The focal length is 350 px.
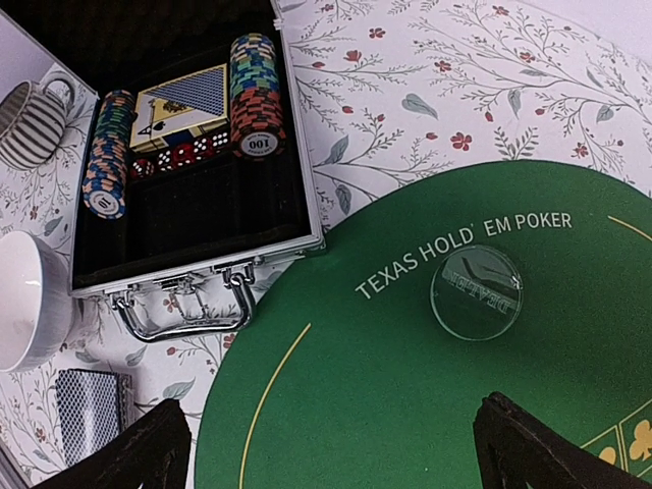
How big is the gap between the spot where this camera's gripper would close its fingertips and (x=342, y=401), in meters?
0.115

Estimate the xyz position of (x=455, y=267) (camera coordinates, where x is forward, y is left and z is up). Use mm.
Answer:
(208, -81, -16)

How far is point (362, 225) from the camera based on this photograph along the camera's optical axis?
230 mm

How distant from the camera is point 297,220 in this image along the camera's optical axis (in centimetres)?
21.2

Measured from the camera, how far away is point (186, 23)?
249 millimetres

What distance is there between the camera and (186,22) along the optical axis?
0.811 feet

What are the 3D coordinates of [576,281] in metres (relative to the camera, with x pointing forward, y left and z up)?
(0.196, -0.171, -0.027)

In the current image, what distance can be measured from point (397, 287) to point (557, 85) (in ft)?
0.783

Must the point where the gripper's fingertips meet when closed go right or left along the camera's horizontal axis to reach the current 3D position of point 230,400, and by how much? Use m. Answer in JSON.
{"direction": "left", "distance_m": 0.066}

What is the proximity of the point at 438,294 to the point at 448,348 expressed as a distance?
0.113 feet

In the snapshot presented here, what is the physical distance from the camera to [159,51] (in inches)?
10.49

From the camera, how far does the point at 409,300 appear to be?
211 millimetres

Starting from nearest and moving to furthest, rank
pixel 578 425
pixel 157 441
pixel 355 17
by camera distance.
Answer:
pixel 157 441 < pixel 578 425 < pixel 355 17

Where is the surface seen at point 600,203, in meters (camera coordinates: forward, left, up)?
(0.208, -0.208, 0.030)

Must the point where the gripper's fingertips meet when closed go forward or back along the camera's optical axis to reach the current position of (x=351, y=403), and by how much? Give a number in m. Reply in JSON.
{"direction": "forward", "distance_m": 0.104}

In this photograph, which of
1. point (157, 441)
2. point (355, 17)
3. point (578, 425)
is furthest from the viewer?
point (355, 17)

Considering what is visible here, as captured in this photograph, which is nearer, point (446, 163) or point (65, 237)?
point (446, 163)

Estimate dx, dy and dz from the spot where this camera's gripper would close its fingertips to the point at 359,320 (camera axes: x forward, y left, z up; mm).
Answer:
(119, -18, 4)

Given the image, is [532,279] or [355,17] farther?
[355,17]

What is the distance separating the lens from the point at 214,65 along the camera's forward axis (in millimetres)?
269

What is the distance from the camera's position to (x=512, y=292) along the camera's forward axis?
0.651ft

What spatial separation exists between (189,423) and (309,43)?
338 mm

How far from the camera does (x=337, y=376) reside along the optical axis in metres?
0.204

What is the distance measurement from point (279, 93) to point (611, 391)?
325mm

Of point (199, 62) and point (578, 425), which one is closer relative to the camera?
point (578, 425)

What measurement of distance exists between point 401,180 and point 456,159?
0.149ft

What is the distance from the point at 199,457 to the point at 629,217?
367 millimetres
